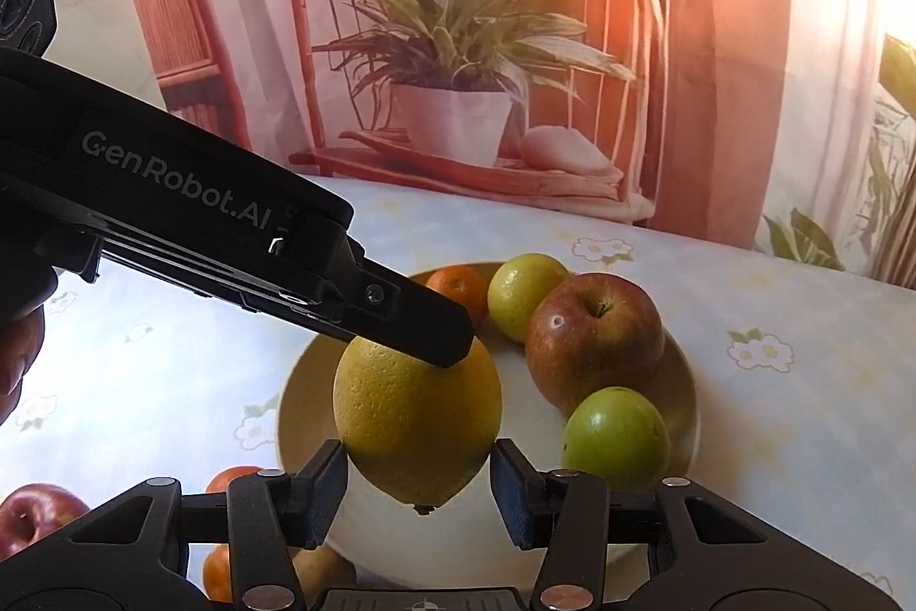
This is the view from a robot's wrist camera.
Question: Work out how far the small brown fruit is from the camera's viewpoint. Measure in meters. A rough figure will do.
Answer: Its depth is about 0.17m.

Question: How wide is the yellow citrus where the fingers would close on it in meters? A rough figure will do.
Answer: 0.05m

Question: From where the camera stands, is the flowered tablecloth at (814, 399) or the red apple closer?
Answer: The nearer one is the red apple.

